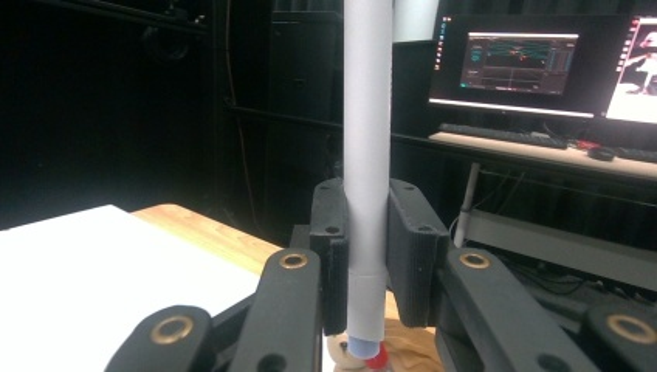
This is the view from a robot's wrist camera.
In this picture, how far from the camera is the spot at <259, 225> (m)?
Relative to the camera, the spot at <259, 225> sits at a depth of 1.4 meters.
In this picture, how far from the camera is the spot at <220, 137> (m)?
Relative to the camera, the spot at <220, 137> sits at a depth of 1.3 meters.
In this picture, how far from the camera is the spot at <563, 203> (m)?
Relative to the camera, the spot at <563, 203> sits at a depth of 1.6 meters.
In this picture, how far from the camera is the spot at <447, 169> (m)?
Relative to the camera, the spot at <447, 169> sits at a depth of 1.6 meters.
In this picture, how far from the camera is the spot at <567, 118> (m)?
Relative to the camera, the spot at <567, 118> sits at a depth of 1.2 meters.
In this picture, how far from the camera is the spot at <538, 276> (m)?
Relative to the camera, the spot at <538, 276> sits at a depth of 1.7 meters.
